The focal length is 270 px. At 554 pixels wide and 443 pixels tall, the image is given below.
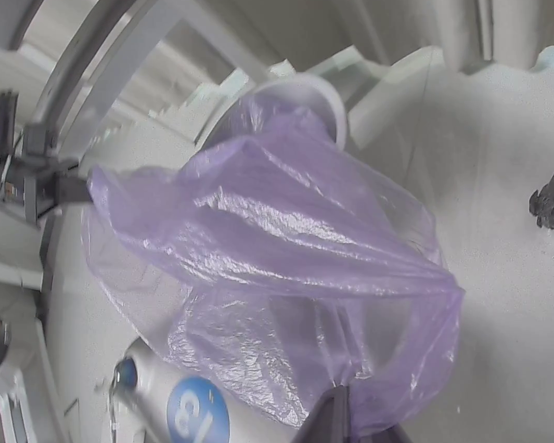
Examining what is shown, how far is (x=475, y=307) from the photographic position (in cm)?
29.9

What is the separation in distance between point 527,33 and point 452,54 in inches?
5.28

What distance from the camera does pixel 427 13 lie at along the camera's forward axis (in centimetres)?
38.7

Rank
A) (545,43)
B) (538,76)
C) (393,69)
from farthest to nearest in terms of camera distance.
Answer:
1. (393,69)
2. (538,76)
3. (545,43)

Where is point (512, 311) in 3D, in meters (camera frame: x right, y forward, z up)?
(0.319, 0.263, -0.120)

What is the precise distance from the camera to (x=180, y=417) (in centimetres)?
23.9

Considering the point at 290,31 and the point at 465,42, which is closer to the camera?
the point at 465,42

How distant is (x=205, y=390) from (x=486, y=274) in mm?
391

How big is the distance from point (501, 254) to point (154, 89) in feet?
3.77

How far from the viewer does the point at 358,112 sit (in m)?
0.54

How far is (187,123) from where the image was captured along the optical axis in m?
0.97

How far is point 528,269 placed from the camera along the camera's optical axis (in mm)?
265

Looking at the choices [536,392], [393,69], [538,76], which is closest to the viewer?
[536,392]

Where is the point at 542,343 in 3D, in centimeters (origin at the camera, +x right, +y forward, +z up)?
(34.8, 22.1, -16.1)

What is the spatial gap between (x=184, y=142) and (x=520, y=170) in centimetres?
93.2

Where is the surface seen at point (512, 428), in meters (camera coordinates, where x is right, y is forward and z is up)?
(0.302, 0.203, -0.282)

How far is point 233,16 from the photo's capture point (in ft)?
1.75

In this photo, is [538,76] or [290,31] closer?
[538,76]

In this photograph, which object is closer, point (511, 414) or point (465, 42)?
point (511, 414)

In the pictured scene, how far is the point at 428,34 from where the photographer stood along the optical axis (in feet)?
1.40

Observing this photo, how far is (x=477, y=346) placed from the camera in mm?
279

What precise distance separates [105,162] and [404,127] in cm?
167.5

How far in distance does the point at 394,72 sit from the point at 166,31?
0.45 meters
